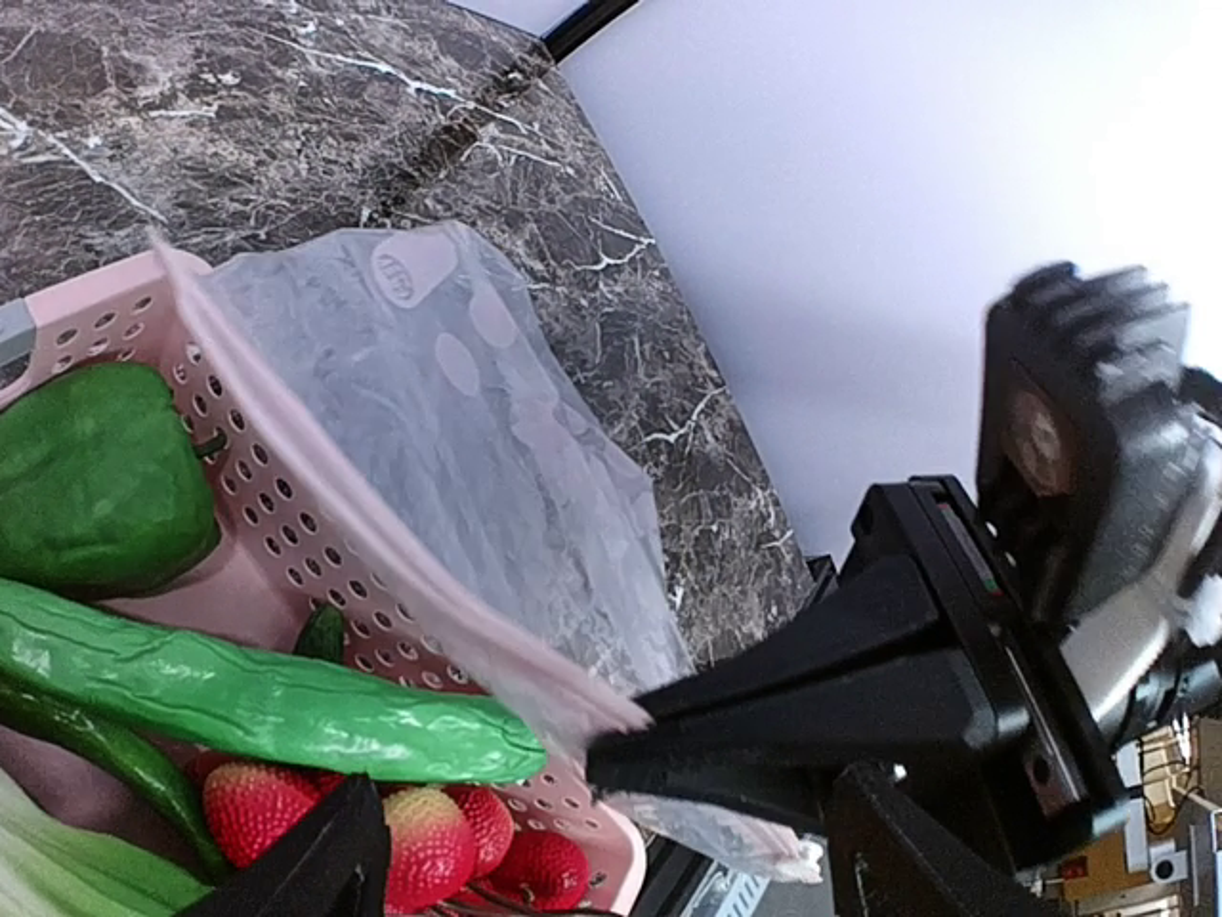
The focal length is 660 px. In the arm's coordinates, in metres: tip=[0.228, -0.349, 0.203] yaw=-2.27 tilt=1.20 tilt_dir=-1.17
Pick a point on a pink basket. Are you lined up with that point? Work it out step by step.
Pink basket: at (281, 554)
Spot straight below the gripper: (299, 797)
Gap right in the picture: about -0.001 m
Gap up in the picture: about 0.090 m
Picture right, in the arm's axes = (cos(yaw), sin(yaw)) = (cos(-2.27), sin(-2.27)) = (-0.644, -0.765)
Picture up, in the arm's axes = (-sin(yaw), cos(yaw)) = (0.765, -0.644)
Move = gap right * picture right + gap up * picture up = -0.001 * (-0.644, -0.765) + 0.090 * (0.765, -0.644) = (0.069, -0.057) m
Target = tip + move = (0.228, -0.349) + (0.069, -0.057) = (0.297, -0.406) m
Length of the move = sqrt(0.069^2 + (-0.057)^2) = 0.089 m
Lined up (within 0.02 m)? 0.089 >= 0.02, so no
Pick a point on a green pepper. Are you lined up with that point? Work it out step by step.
Green pepper: at (107, 514)
Spot straight below the gripper: (299, 797)
Gap right in the picture: about -0.073 m
Gap up in the picture: about 0.065 m
Picture right, in the arm's axes = (cos(yaw), sin(yaw)) = (cos(-2.27), sin(-2.27)) = (-0.644, -0.765)
Picture up, in the arm's axes = (-sin(yaw), cos(yaw)) = (0.765, -0.644)
Move = gap right * picture right + gap up * picture up = -0.073 * (-0.644, -0.765) + 0.065 * (0.765, -0.644) = (0.097, 0.014) m
Target = tip + move = (0.228, -0.349) + (0.097, 0.014) = (0.325, -0.335) m
Length of the move = sqrt(0.097^2 + 0.014^2) = 0.098 m
Lined up (within 0.02 m)? 0.098 >= 0.02, so no
